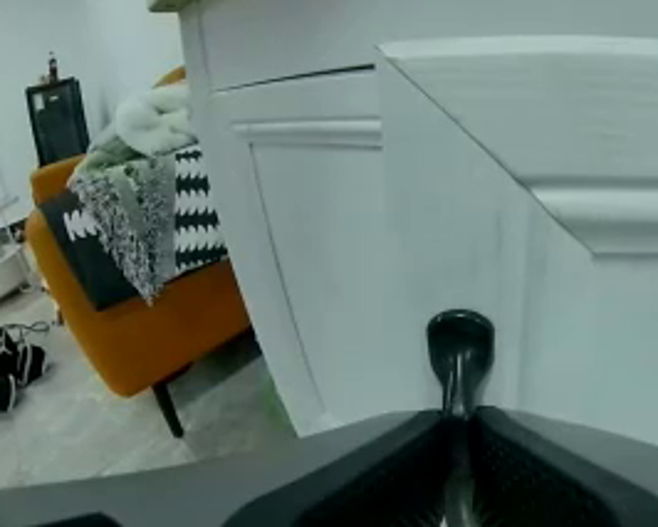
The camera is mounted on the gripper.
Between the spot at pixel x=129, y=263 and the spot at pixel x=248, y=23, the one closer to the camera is the spot at pixel x=248, y=23.
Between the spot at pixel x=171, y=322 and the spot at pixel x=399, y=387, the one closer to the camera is the spot at pixel x=399, y=387.
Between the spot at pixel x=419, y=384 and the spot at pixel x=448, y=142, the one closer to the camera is the spot at pixel x=448, y=142.
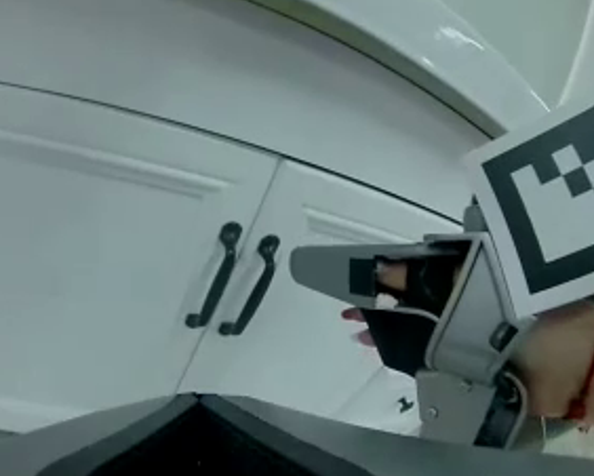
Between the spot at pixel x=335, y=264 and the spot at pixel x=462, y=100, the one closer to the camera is the spot at pixel x=335, y=264.
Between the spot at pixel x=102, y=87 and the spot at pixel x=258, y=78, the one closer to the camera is the spot at pixel x=102, y=87.
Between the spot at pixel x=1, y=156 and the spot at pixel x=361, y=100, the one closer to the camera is the spot at pixel x=1, y=156.
